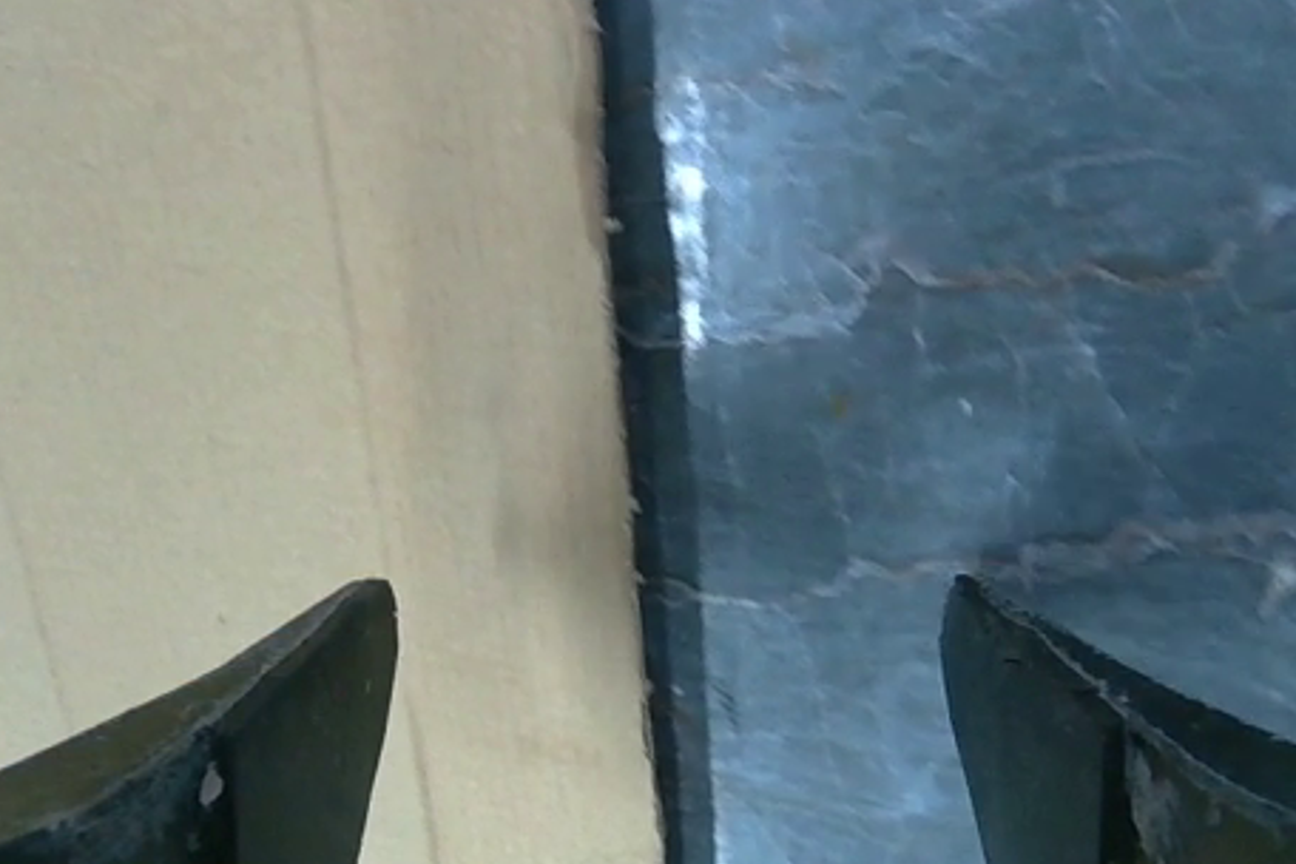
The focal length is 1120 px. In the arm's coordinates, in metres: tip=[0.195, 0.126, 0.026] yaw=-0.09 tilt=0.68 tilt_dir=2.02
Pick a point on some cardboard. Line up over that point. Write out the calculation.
Cardboard: at (191, 282)
Where the gripper would land: (710, 566)
Error right in the picture ≈ -0.089 m
Error up in the picture ≈ 0.038 m
Picture right, in the arm's axes = (cos(yaw), sin(yaw)) = (cos(-0.09), sin(-0.09)) = (0.996, -0.090)
Picture up, in the arm's axes = (-sin(yaw), cos(yaw)) = (0.090, 0.996)
Move = error right · picture right + error up · picture up = -0.089 · (0.996, -0.090) + 0.038 · (0.090, 0.996) = (-0.085, 0.046) m
Goal = tip + move = (0.195, 0.126) + (-0.085, 0.046) = (0.110, 0.172) m
Distance to move = √((-0.085)² + 0.046²) = 0.097 m
Already lined up (within 0.02 m)? 0.097 ≥ 0.02, so no
